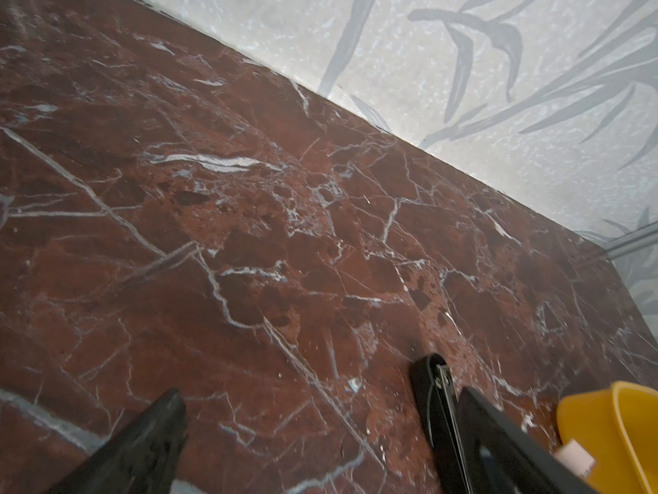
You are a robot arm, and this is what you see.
What's the 3D distance point (504, 50) to point (357, 379)?
A: 17.9 in
B: 25.4 in
Answer: A: 17.9 in
Can you tell me which is farther away, point (35, 75) or point (498, 107)?
A: point (35, 75)
B: point (498, 107)
Answer: B: point (498, 107)
Which is the more faraway one, point (357, 379) or point (319, 112)?
A: point (319, 112)
B: point (357, 379)
Answer: A: point (319, 112)
please estimate depth for point (116, 360)
A: 6.5 in
B: 10.5 in
Answer: A: 6.5 in
Any idea how far point (498, 107) is from point (35, 75)?
A: 42.4 in
B: 22.7 in
C: 6.5 in
D: 12.1 in
Answer: B: 22.7 in
how far is it point (280, 143) to point (116, 360)
A: 9.7 in
B: 16.3 in
Answer: A: 9.7 in
For point (504, 50) and point (280, 143), whose distance to the camera is larger?
A: point (280, 143)
B: point (504, 50)
Answer: B: point (504, 50)
